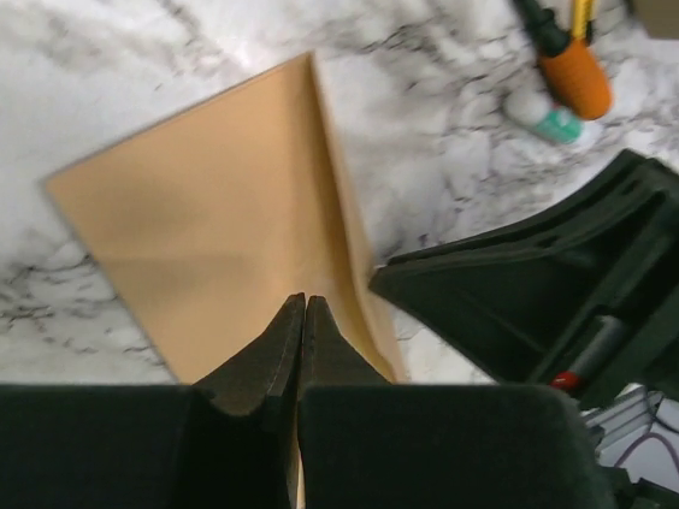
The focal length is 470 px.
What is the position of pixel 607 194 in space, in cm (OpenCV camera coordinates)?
(10.1, -2.3, 17.9)

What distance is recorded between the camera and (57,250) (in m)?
0.15

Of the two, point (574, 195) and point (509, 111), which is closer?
point (574, 195)

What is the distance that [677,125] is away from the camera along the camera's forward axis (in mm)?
457

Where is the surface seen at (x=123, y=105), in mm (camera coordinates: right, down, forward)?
(-71, -49, 151)

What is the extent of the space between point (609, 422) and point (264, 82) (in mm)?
657

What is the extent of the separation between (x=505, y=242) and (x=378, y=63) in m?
0.10

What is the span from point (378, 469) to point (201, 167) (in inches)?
6.31

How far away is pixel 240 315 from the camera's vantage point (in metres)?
0.20

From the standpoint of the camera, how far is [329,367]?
8.8cm

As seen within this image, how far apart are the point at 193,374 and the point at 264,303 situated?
0.139 ft

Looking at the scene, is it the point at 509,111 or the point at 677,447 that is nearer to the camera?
the point at 509,111

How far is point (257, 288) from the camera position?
0.20 meters

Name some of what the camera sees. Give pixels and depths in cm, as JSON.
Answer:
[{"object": "paper", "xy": [205, 217], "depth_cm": 18.1}]

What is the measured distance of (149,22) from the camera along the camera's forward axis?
0.15 meters

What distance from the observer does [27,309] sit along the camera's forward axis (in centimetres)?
15.3

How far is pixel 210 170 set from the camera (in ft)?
0.58
